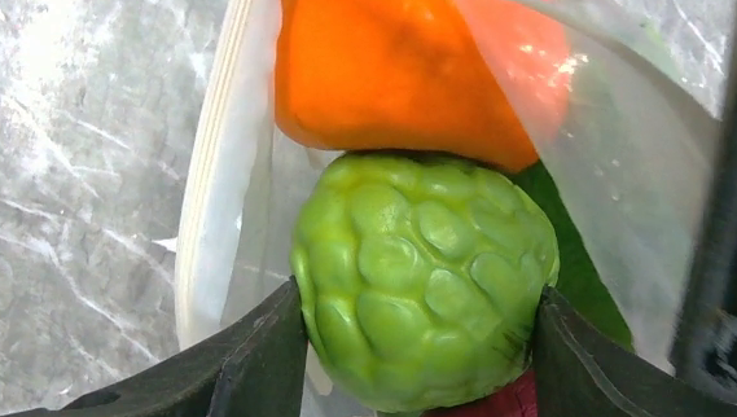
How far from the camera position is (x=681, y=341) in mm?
81

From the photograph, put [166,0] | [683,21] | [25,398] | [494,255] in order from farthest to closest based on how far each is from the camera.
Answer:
[683,21] > [166,0] > [25,398] > [494,255]

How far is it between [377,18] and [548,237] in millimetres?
65

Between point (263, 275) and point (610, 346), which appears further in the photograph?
point (263, 275)

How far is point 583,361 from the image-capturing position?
0.087m

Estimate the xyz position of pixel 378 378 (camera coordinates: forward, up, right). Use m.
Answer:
(0.126, -0.038, 0.003)

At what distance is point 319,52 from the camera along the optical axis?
0.124 m

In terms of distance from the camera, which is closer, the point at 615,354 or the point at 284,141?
the point at 615,354

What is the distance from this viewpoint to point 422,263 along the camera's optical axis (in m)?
0.124

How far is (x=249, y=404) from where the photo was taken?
3.74 inches

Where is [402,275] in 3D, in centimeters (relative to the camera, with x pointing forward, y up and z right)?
(12.3, -1.5, 0.8)

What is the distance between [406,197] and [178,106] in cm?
17.4

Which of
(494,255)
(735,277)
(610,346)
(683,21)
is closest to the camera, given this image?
(735,277)

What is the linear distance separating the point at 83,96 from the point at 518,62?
21.1 centimetres

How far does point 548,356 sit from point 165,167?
20.9cm

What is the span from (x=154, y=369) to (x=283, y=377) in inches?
1.06

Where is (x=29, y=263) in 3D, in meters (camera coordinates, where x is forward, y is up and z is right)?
(0.251, -0.023, -0.139)

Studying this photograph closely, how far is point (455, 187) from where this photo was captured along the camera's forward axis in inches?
5.23

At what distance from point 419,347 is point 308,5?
0.077 meters

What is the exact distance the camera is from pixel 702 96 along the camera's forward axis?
0.359 meters

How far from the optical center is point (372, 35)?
0.122 meters

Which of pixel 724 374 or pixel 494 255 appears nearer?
pixel 724 374

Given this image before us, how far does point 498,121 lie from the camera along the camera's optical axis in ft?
0.417
